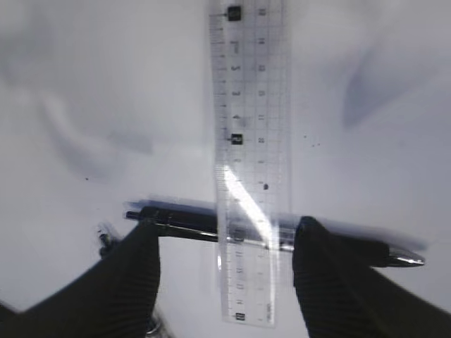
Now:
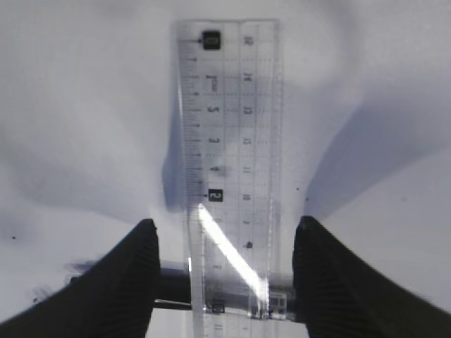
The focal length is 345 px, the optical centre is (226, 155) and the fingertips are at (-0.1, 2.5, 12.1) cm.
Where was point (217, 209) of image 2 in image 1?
[238, 151]
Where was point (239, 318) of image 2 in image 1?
[256, 248]
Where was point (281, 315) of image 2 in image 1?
[290, 246]
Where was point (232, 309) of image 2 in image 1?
[249, 240]
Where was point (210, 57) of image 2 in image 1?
[233, 26]
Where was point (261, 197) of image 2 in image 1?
[272, 140]
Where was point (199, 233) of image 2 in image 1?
[224, 171]
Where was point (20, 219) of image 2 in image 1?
[92, 162]
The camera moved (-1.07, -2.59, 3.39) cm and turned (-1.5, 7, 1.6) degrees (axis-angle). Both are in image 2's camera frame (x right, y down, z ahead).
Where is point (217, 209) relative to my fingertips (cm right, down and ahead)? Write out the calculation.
In image 1: (238, 151)
Lens distortion: small
Corrected for the turn = (238, 151) rotated by (1.5, -7, -1.6) degrees = (196, 142)
Parallax in y = 142 − 209 = -67 px
Pixels from centre = 142 − 155 = -13 px
Depth = (focal length × move down − pixels from centre × move ahead) ÷ parallax = (345 × (-2.59) − (-13) × 3.39) ÷ (-67) = (-893.55 − (-44.07)) ÷ (-67) = -849.48 ÷ (-67) = 12.7 cm
Right of the camera = (x − centre x) × depth ÷ focal length = (217 − 226) × 12.7 ÷ 345 = -0.3 cm
Down from the camera = (y − centre y) × depth ÷ focal length = (209 − 155) × 12.7 ÷ 345 = 2.0 cm
From the fingertips = (right, down, depth) − fingertips = (-0.3, 2.0, 12.7) − (-0.1, 2.5, 12.1) = (-0.2, -0.5, 0.6) cm
Between the fingers? maybe
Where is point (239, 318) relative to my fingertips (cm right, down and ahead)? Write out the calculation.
In image 1: (256, 248)
Lens distortion: small
Corrected for the turn = (256, 248) rotated by (1.5, -7, -1.6) degrees = (216, 238)
Parallax in y = 238 − 318 = -80 px
Pixels from centre = 238 − 155 = 83 px
Depth = (focal length × move down − pixels from centre × move ahead) ÷ parallax = (345 × (-2.59) − 83 × 3.39) ÷ (-80) = (-893.55 − 281.37) ÷ (-80) = -1174.92 ÷ (-80) = 14.7 cm
Right of the camera = (x − centre x) × depth ÷ focal length = (239 − 226) × 14.7 ÷ 345 = 0.6 cm
Down from the camera = (y − centre y) × depth ÷ focal length = (318 − 155) × 14.7 ÷ 345 = 6.9 cm
From the fingertips = (right, down, depth) − fingertips = (0.6, 6.9, 14.7) − (-0.1, 2.5, 12.1) = (0.7, 4.4, 2.6) cm
Between the fingers? no
